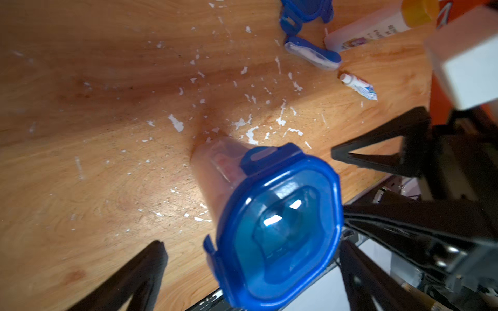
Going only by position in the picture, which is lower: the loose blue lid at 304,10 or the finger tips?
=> the finger tips
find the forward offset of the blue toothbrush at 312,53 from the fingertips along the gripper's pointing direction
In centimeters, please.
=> approximately 21.7 centimeters
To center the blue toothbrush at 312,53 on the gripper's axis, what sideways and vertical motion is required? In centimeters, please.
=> 8.6 centimeters to the right, 9.1 centimeters up
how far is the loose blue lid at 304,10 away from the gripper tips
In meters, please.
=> approximately 0.277 meters
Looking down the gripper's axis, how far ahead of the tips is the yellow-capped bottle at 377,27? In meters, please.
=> approximately 0.183 meters
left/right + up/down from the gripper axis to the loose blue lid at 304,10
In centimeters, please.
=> 7.1 centimeters to the right, 14.0 centimeters up
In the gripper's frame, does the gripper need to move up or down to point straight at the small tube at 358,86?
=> up
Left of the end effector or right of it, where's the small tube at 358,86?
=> right
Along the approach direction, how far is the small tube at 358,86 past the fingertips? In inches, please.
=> approximately 10.0 inches
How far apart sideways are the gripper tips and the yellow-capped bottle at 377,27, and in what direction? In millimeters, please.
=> 148 millimeters to the right
